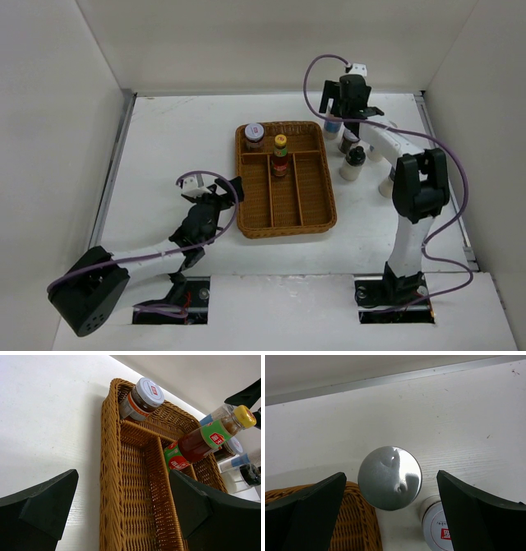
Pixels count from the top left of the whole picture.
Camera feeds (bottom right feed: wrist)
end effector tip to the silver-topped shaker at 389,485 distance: 1.2 centimeters
